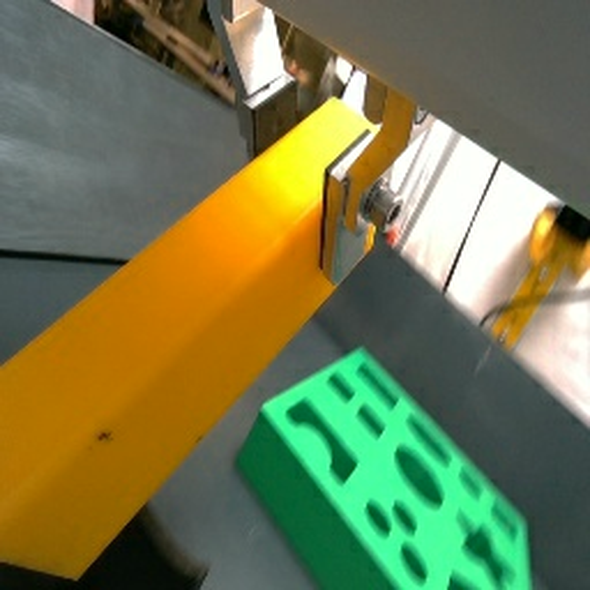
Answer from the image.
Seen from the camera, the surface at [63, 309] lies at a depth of 31.1 centimetres.
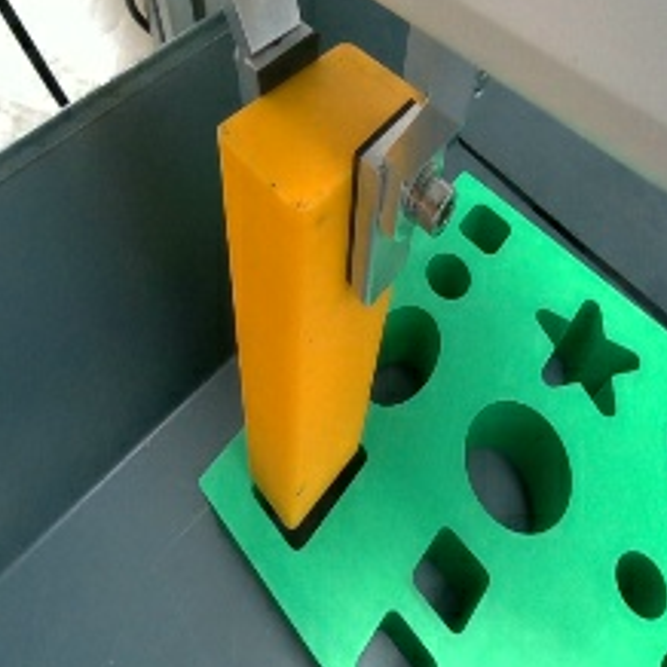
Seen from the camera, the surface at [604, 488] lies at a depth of 24.3 centimetres.
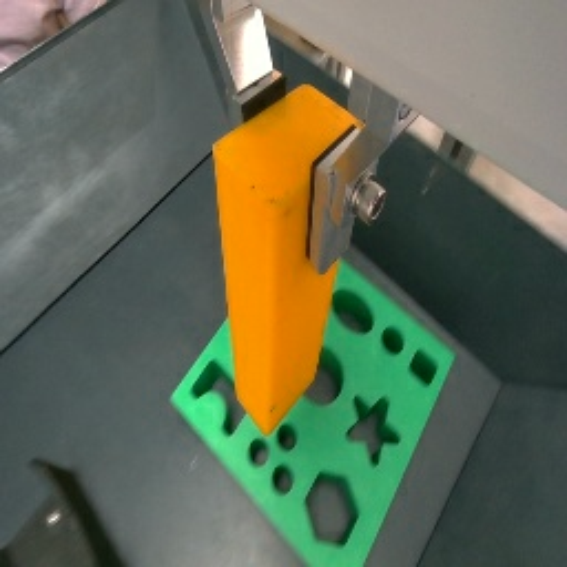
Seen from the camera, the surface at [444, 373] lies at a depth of 38.5 centimetres.
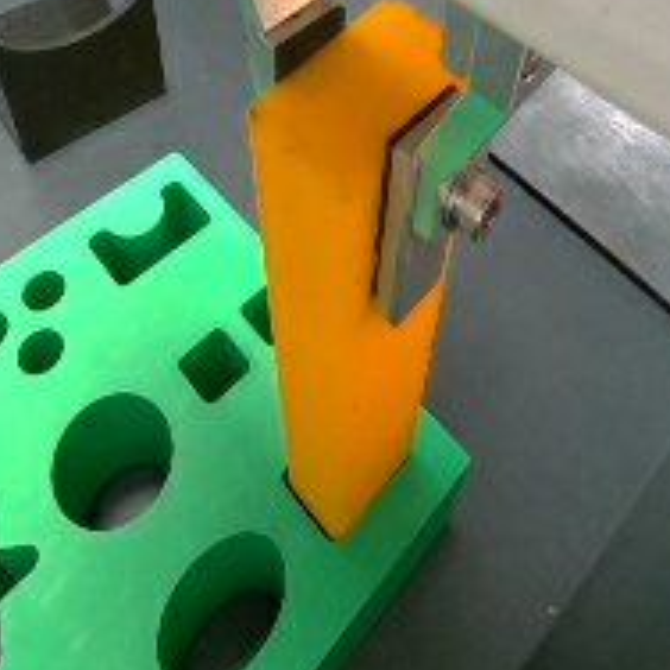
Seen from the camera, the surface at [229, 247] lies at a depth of 31.1 centimetres.
